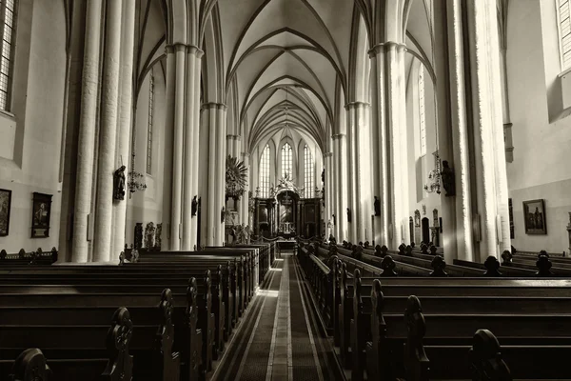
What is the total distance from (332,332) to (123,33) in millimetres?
6529

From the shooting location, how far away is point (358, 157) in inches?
670

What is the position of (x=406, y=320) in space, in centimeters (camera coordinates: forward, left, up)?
(209, -63, -68)

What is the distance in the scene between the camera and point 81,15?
6977 millimetres

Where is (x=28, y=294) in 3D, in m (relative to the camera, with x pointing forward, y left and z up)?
(3.28, 2.11, -0.85)

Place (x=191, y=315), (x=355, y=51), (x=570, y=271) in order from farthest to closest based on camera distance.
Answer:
(x=355, y=51), (x=570, y=271), (x=191, y=315)

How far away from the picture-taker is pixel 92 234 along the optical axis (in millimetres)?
6703

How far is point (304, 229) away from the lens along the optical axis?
39031 mm

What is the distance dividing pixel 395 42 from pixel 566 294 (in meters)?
11.2

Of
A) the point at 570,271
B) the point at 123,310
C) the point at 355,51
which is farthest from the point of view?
the point at 355,51

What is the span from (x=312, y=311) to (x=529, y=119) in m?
9.43

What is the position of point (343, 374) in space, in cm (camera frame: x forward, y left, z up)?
(421, -61, -194)

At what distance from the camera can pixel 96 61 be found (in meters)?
6.94

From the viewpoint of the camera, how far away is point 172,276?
4691 millimetres

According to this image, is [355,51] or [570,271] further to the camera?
[355,51]

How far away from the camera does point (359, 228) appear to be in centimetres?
1712

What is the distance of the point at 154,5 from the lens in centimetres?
1609

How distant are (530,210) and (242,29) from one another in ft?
46.5

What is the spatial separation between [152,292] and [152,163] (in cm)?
1690

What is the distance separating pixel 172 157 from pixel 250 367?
8.41 metres

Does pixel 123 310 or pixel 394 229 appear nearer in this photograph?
pixel 123 310

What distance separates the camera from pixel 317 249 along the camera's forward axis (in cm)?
1596
